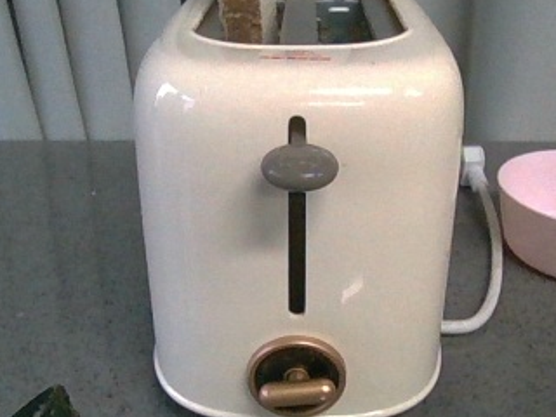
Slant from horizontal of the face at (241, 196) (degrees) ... 86
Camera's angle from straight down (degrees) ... 63
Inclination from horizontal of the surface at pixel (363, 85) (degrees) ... 43
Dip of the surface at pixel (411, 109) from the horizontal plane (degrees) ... 66
